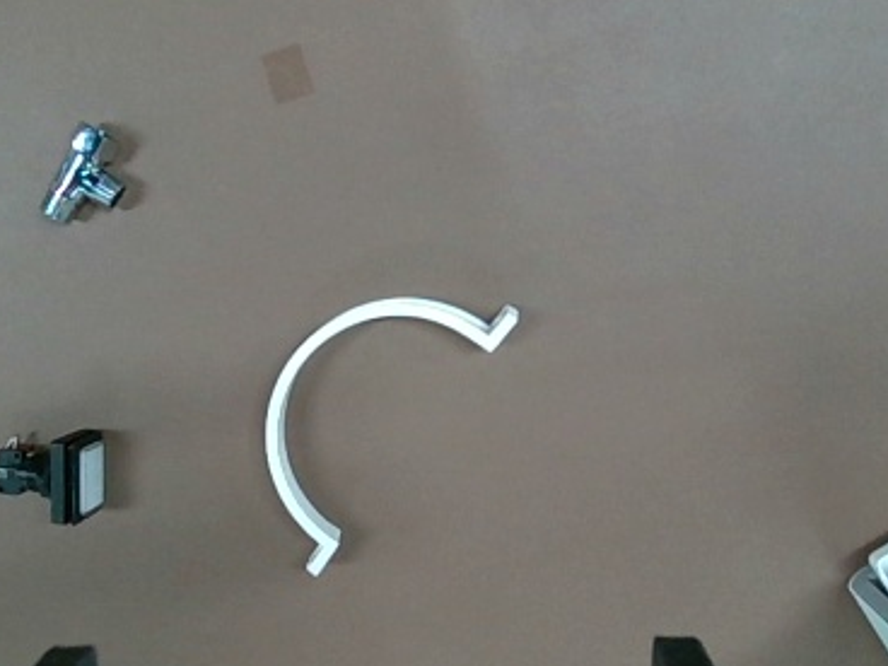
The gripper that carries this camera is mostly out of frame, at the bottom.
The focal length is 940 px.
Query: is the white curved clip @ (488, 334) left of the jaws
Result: nope
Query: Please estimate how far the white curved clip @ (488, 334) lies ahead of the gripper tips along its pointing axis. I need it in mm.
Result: 383 mm
